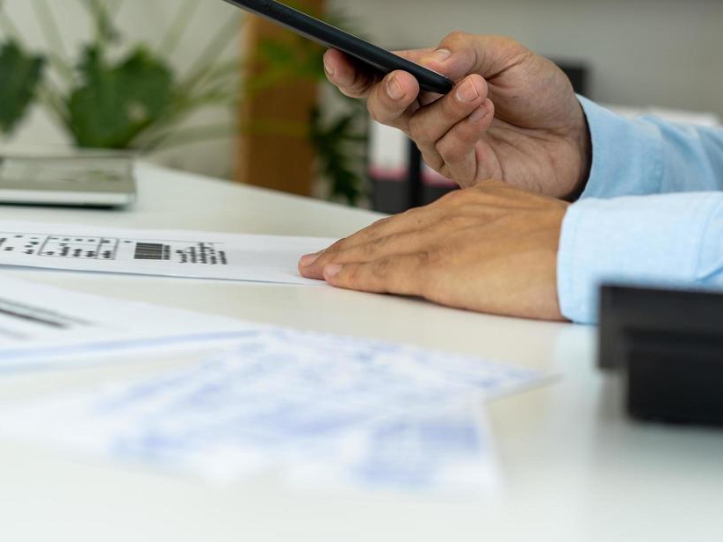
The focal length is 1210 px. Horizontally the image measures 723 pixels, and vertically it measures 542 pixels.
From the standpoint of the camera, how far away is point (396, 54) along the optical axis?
0.89 metres

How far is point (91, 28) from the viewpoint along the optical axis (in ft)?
10.1

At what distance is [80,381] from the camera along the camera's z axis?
0.48 meters

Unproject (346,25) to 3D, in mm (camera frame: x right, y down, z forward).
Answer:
(-36, -600, 2948)

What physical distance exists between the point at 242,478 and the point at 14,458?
0.08m

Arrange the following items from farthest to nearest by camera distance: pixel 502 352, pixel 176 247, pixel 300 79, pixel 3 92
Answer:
pixel 300 79, pixel 3 92, pixel 176 247, pixel 502 352

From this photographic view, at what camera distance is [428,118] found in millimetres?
941

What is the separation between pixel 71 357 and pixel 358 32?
2.63m

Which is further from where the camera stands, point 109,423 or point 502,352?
point 502,352

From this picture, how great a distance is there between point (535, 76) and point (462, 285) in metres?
0.36

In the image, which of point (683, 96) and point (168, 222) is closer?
point (168, 222)

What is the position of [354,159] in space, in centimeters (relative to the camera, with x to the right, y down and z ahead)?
(-2, -26, 287)

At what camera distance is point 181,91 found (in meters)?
2.91

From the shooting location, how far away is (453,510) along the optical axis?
1.19 feet

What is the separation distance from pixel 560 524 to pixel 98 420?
153 mm

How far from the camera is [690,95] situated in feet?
8.80

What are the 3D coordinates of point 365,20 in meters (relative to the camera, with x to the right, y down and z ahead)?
(0.01, -0.64, 3.08)

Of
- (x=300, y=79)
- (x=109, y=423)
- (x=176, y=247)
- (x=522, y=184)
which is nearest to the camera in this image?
(x=109, y=423)

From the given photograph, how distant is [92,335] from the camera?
54 cm

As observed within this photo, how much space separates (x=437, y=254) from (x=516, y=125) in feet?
1.22

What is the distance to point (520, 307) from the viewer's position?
66 centimetres

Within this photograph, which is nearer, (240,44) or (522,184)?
(522,184)

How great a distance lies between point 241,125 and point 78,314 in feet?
7.66
